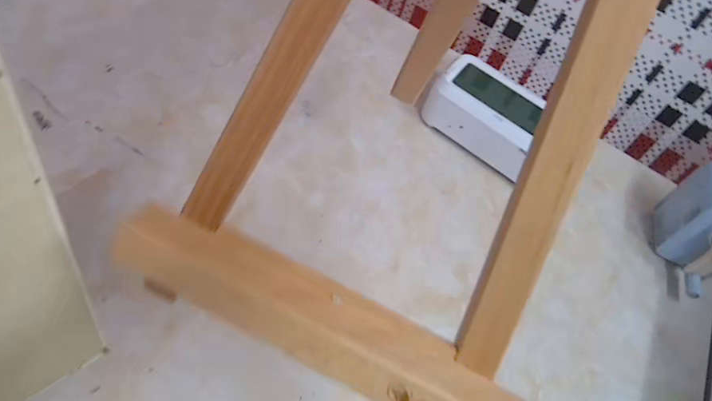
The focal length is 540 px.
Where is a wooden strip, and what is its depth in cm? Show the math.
Pixel: (364, 346)
Edges: (307, 364), (348, 289)
Size in pixels = sqrt((348 - 307)^2 + (364 - 289)^2) = 85 px
Actual size: about 3.4 cm
Depth = focal length * actual size / size in pixels = 540 * 3.4 / 85 = 21.6 cm
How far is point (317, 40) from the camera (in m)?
0.206
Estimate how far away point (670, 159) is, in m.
0.616
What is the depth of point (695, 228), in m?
0.461
